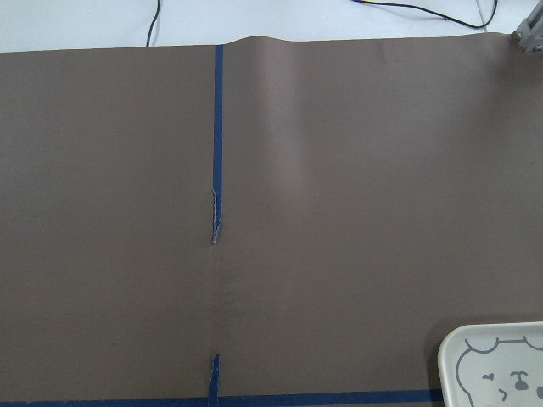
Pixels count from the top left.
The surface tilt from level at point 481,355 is 1°.
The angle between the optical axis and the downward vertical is 21°.
